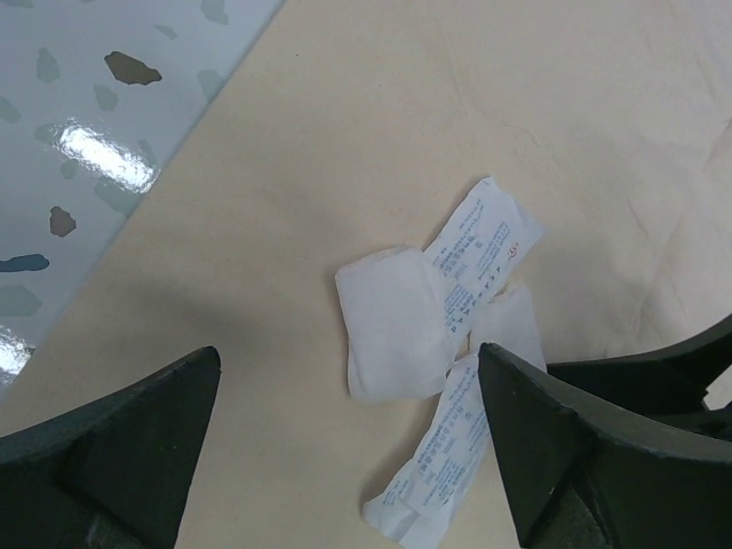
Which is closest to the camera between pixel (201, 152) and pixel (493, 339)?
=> pixel (201, 152)
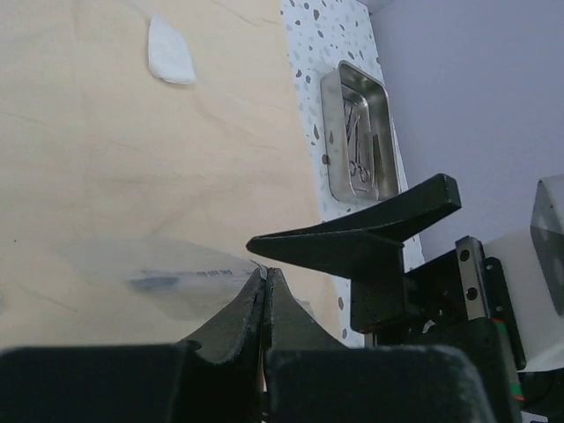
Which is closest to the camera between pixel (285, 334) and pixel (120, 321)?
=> pixel (285, 334)
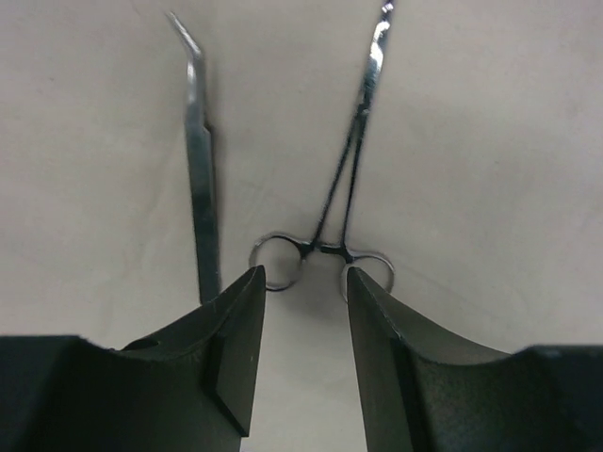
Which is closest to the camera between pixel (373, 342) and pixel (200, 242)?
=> pixel (373, 342)
